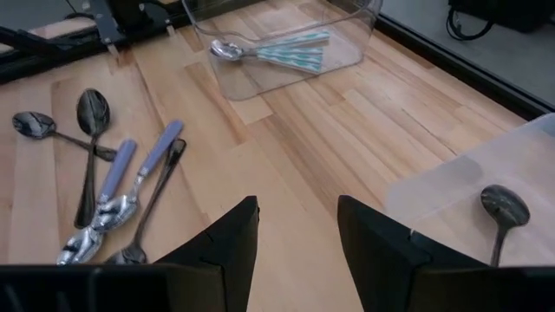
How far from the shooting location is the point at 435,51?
41.4 cm

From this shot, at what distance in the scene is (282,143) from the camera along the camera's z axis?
346 millimetres

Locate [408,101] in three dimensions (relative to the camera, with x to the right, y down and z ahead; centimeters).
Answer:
(17.9, -7.5, 37.7)

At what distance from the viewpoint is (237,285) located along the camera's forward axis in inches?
2.69

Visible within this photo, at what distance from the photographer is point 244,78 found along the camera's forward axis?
0.428 meters

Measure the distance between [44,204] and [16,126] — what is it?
5.86 inches

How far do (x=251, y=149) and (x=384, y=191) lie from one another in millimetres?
159

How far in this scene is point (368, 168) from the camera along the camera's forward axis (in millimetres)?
315

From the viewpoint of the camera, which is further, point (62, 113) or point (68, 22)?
point (68, 22)

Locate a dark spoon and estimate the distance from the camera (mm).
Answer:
[502, 208], 261 mm

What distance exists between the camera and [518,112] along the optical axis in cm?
34.7

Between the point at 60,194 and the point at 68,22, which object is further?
the point at 68,22

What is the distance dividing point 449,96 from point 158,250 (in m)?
0.406

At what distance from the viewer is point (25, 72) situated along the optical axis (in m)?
0.470

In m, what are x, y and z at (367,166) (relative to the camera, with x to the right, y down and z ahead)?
(0.104, 0.011, 0.317)

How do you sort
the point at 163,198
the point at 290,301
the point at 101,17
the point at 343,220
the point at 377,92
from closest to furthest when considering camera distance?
the point at 343,220, the point at 290,301, the point at 163,198, the point at 377,92, the point at 101,17

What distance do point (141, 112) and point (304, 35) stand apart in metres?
0.294

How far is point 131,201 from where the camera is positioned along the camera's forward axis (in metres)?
0.298
